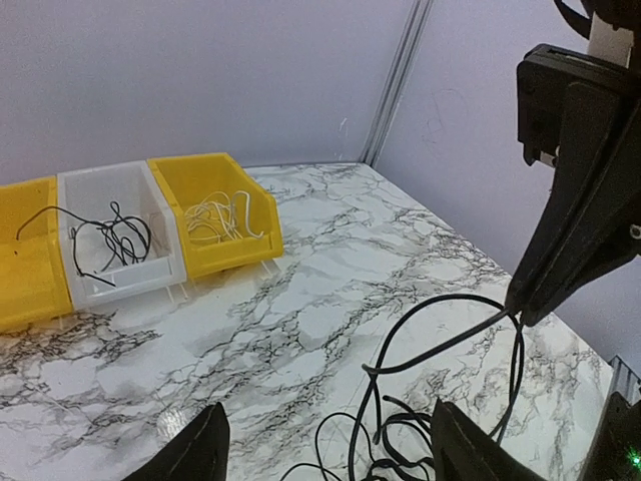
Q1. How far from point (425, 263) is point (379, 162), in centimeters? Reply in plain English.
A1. Around 40.9 centimeters.

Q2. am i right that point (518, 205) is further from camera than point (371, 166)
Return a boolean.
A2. False

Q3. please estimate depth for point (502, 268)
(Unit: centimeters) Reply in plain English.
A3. About 62.1 centimeters from the camera.

